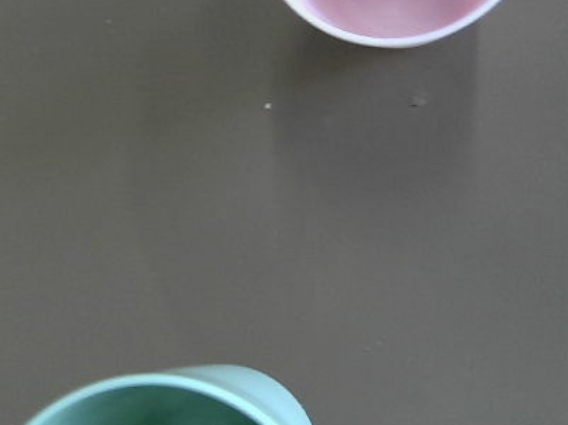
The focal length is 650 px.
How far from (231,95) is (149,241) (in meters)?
0.07

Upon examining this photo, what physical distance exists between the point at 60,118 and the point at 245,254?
0.10 meters

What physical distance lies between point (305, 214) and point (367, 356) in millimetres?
59

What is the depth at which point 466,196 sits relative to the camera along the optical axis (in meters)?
0.24

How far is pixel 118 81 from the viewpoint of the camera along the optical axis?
0.860 ft

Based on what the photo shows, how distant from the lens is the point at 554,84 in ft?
0.76

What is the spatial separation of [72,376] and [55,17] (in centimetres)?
15.0

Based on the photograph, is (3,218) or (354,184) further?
(3,218)

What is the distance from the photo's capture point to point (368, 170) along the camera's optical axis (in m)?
0.25

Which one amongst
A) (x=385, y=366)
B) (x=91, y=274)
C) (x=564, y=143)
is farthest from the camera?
(x=91, y=274)

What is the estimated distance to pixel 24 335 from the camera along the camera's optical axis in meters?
0.28

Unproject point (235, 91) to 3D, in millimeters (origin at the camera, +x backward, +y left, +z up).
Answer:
(-253, 19, 47)

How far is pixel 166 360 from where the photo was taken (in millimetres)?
271

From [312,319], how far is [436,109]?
0.304 feet

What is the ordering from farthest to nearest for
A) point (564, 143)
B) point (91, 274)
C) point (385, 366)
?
1. point (91, 274)
2. point (385, 366)
3. point (564, 143)

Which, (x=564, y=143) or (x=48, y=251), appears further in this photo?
(x=48, y=251)

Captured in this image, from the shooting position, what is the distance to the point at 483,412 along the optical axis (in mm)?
249

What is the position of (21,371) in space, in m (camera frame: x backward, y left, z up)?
(-0.286, 0.113, -0.068)

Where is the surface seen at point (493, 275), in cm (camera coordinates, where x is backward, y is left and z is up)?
(-24.2, -7.6, -2.3)

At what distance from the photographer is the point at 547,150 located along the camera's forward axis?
23.3cm

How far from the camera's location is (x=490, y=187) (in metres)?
0.24

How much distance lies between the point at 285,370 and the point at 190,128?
0.10 meters

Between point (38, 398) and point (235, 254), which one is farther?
point (38, 398)
